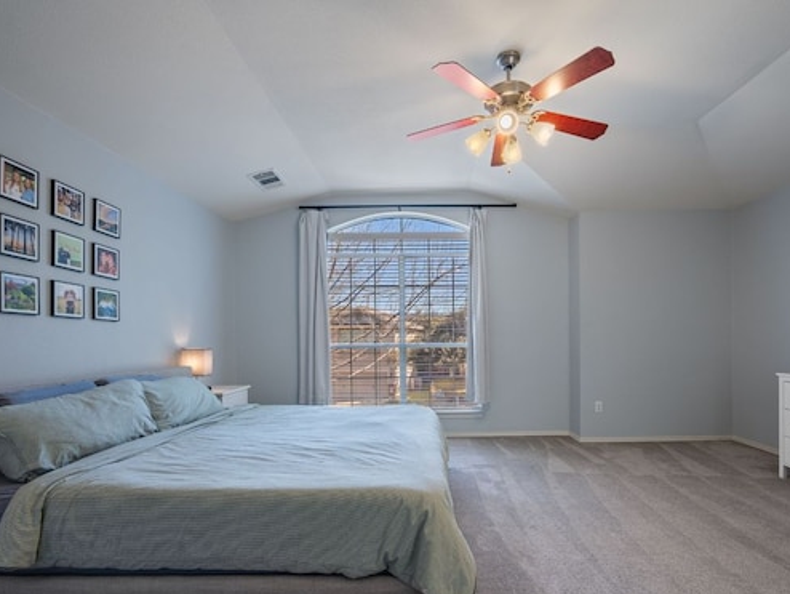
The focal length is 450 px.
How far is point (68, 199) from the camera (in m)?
2.860
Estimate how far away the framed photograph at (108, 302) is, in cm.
319.7
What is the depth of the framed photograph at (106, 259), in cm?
319.3
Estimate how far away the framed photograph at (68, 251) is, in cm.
286.7
